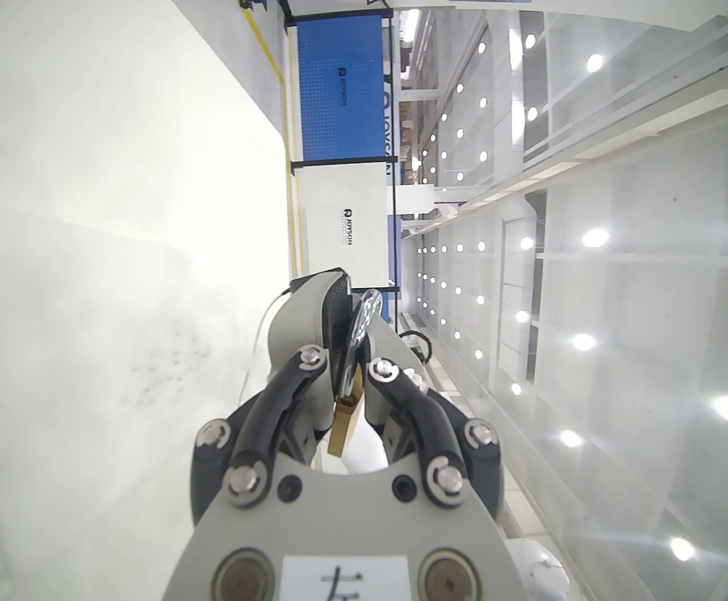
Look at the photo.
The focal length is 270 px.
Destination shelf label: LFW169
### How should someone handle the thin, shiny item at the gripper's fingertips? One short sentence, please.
Grip it gently but firmly so that it doesn't bend or slip out.

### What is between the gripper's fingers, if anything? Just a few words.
a thin, shiny, patterned item

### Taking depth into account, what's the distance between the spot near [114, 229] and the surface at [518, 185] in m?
Approximately 8.84 meters.

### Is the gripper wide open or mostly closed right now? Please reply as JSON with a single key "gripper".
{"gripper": "mostly closed"}

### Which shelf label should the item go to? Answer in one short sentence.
It should go to the shelf labelled LFW169.

